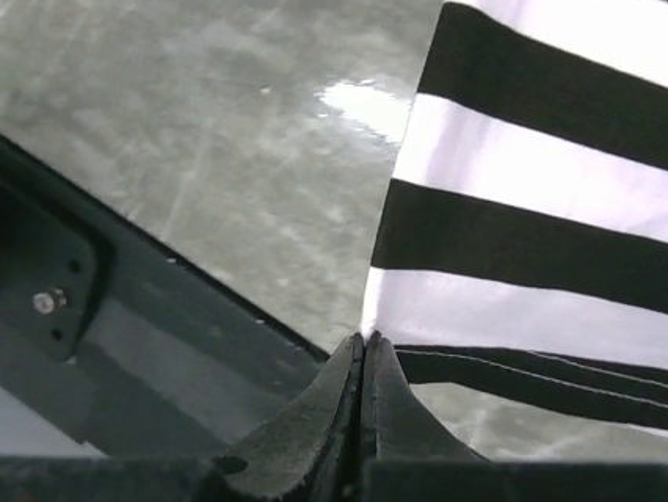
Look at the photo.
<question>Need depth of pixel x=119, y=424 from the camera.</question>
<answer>307 millimetres</answer>
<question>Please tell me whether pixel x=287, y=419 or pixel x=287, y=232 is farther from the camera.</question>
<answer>pixel x=287, y=232</answer>
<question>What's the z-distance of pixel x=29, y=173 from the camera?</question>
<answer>290 millimetres</answer>
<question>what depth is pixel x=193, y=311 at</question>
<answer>271 millimetres</answer>
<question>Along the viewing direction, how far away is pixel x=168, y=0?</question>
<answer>238 millimetres</answer>
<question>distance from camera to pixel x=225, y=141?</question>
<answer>244 millimetres</answer>
